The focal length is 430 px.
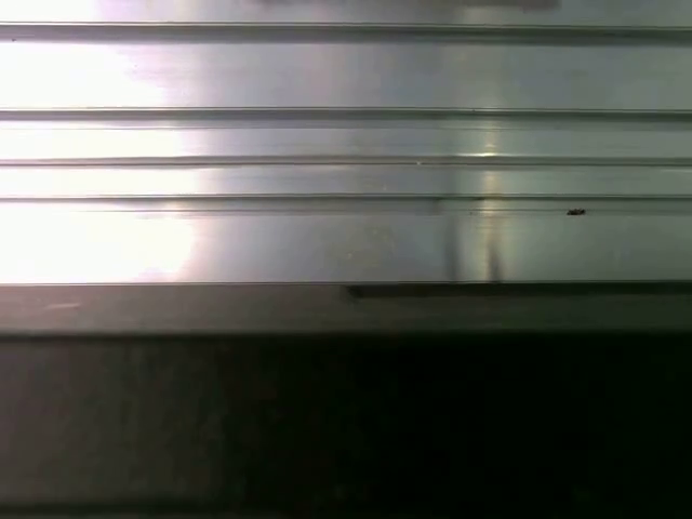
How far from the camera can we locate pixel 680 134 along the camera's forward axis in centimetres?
20.3

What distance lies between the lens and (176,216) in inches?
8.04

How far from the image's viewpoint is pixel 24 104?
194 millimetres

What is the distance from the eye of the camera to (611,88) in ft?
0.655

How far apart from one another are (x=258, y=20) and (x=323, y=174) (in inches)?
2.99

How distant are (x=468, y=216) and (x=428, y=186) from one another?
2.5 centimetres

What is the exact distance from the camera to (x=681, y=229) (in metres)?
0.210

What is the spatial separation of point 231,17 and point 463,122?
0.383 feet

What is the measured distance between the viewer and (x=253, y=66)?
19.6 cm

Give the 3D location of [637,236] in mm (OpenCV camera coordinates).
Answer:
(145, -14, 210)

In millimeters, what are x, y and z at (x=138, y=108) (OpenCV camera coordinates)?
(-93, -71, 193)

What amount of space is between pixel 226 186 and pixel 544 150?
150 mm

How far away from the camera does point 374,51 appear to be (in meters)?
0.197

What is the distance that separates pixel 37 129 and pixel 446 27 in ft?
0.637

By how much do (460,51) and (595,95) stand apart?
67mm

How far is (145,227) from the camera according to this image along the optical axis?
203mm

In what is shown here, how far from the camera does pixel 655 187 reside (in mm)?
206

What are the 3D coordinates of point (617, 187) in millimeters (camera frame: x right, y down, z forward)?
(132, -37, 205)
